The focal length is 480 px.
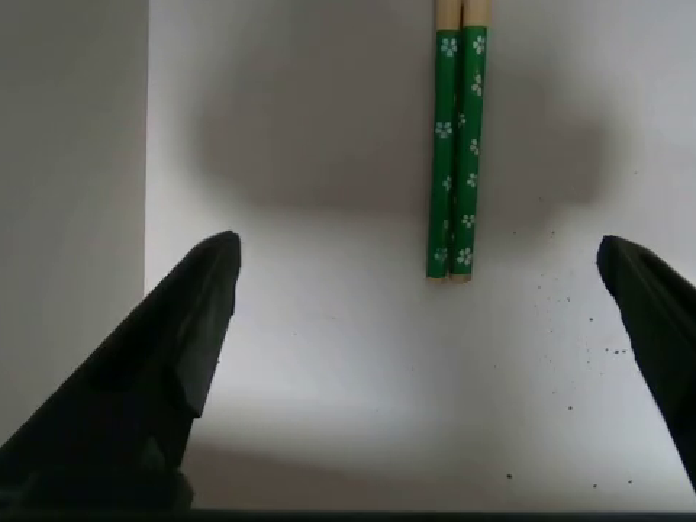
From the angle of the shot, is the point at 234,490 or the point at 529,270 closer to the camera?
the point at 529,270

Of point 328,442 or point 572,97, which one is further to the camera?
point 328,442

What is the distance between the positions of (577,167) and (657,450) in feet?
0.37

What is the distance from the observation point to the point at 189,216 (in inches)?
6.54

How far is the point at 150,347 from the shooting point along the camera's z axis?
8.3 cm

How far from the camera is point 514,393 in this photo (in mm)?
167

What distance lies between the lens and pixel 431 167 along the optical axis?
14.6 centimetres

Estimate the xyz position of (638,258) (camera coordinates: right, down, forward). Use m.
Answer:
(0.064, -0.001, 0.099)

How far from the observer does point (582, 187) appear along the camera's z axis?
138mm

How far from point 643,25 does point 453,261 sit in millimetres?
84

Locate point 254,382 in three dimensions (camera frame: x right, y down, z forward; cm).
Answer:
(-3.5, 4.6, 18.5)

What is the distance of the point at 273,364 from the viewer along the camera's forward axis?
7.11 inches

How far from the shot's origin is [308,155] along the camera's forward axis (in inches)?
5.94

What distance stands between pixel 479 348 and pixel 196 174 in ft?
0.37

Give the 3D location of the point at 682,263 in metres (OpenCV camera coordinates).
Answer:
(0.106, 0.001, 0.141)

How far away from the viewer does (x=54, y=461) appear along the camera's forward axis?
6.4cm

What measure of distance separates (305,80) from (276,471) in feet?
0.51

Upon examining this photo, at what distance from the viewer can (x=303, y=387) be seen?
0.18 m

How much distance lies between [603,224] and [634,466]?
0.323 feet
